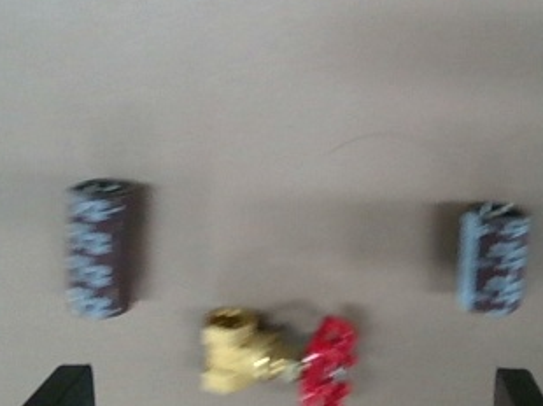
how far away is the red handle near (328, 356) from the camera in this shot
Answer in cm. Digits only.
31

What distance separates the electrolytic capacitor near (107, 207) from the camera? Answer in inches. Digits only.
12

